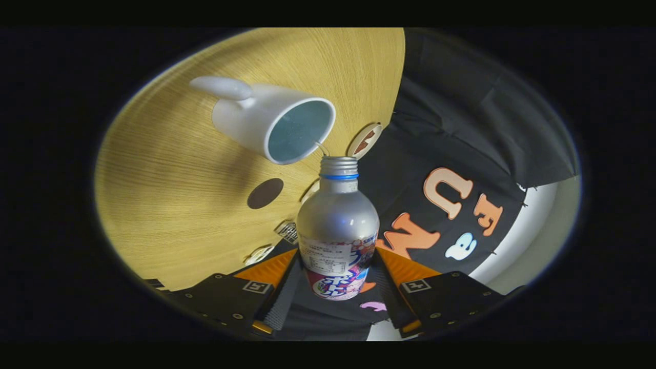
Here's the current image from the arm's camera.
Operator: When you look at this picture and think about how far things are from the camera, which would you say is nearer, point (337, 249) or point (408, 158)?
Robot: Closer: point (337, 249)
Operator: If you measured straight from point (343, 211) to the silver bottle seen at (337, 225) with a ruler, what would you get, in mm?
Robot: They're about 11 mm apart.
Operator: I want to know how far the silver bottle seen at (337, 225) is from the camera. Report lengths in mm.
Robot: 105 mm, roughly.
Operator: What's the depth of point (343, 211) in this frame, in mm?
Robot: Around 108 mm.
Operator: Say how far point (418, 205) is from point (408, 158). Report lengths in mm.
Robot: Approximately 260 mm.
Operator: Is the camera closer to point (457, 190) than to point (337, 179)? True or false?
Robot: False.
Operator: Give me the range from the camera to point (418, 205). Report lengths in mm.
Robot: Around 689 mm.
